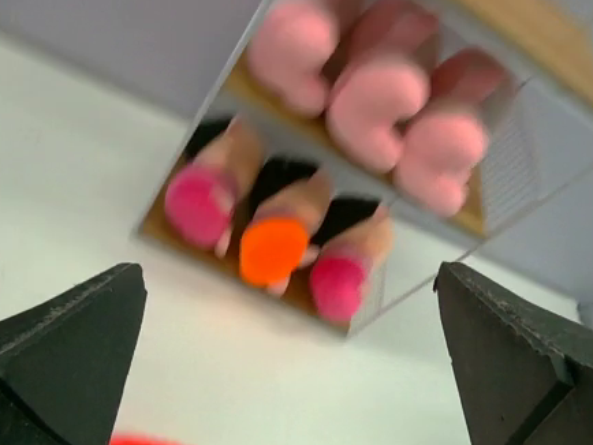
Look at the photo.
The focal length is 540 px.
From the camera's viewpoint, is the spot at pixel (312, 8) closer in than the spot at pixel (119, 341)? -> no
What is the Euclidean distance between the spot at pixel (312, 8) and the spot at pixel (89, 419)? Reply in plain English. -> Measured point to point, the spot at pixel (312, 8) and the spot at pixel (89, 419) are 14.1 inches apart.
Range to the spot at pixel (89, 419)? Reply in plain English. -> The camera sees the spot at pixel (89, 419) at a depth of 4.6 inches.
